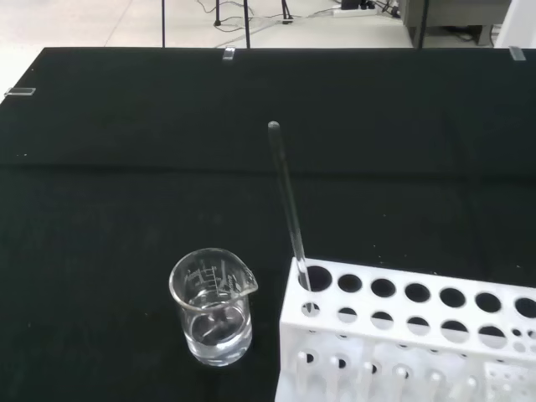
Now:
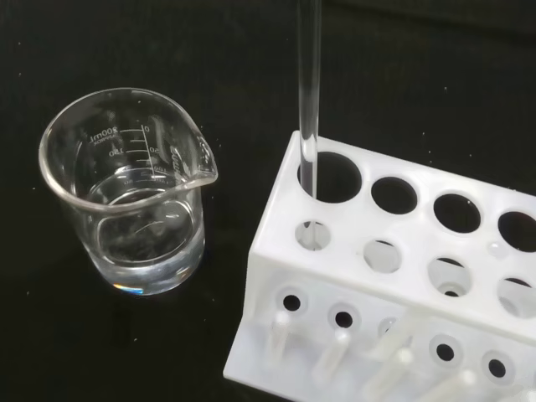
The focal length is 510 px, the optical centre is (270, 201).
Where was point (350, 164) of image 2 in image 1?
[324, 271]
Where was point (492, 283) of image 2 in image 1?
[404, 320]
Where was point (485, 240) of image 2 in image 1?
[398, 299]
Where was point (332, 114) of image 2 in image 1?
[317, 241]
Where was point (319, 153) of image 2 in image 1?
[307, 267]
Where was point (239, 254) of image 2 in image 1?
[272, 334]
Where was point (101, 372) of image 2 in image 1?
out of view
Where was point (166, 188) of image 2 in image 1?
[226, 300]
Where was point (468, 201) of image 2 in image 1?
[388, 281]
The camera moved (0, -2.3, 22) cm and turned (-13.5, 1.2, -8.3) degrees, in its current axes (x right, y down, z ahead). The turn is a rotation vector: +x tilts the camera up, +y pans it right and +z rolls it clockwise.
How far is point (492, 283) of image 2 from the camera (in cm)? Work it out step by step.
Same point in image 1: (404, 320)
Lens distortion: small
With the camera's turn undone = (404, 320) rotated by (13.5, -1.2, 8.3) degrees = (379, 214)
Disparity in x = 379 - 492 = -113 px
Pixels from centre = 379 - 270 = 109 px
Depth = (focal length * move right - pixels from centre * move ahead) / disparity = (510 * 0 - 109 * 22) / (-113) = (0 - 2398) / (-113) = -2398 / (-113) = 21.2 cm
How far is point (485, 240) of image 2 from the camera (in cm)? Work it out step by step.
Same point in image 1: (398, 299)
Lens distortion: small
With the camera's turn undone = (398, 299) rotated by (13.5, -1.2, 8.3) degrees = (378, 194)
Disparity in x = 378 - 485 = -107 px
Pixels from centre = 378 - 270 = 108 px
Depth = (focal length * move right - pixels from centre * move ahead) / disparity = (510 * 0 - 108 * 22) / (-107) = (0 - 2376) / (-107) = -2376 / (-107) = 22.2 cm
